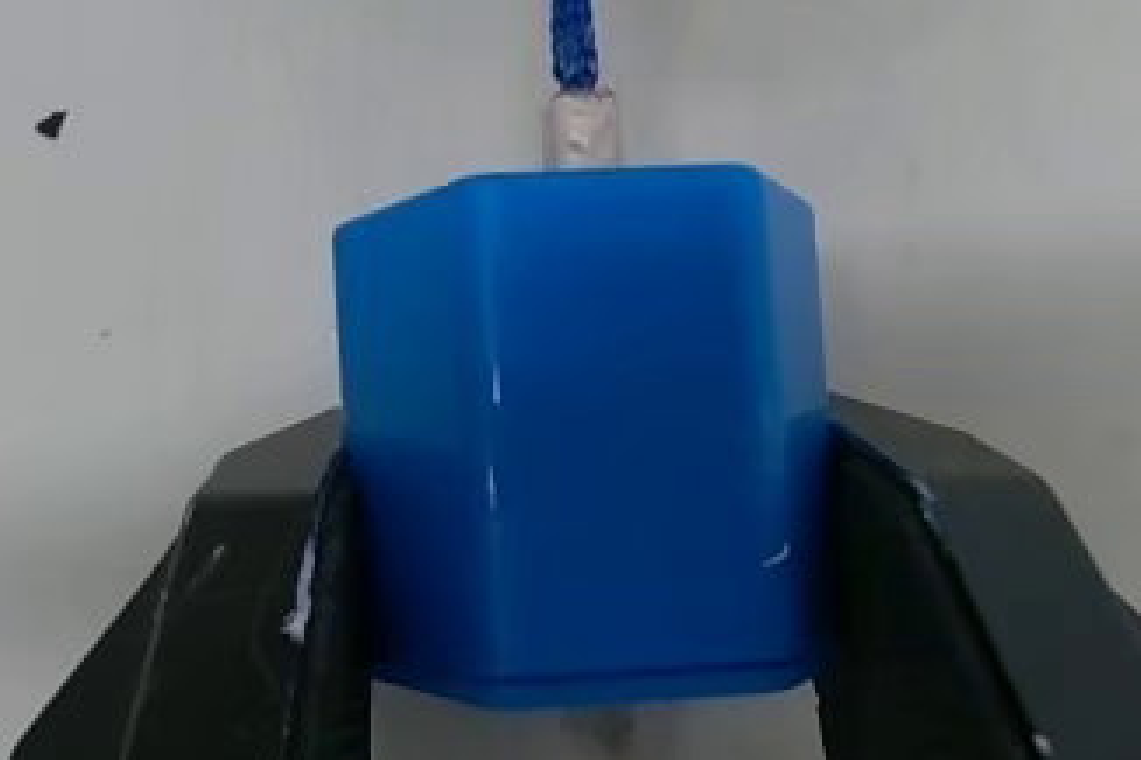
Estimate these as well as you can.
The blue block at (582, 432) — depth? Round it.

Around 8 cm.

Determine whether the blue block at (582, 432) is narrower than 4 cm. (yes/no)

Yes.

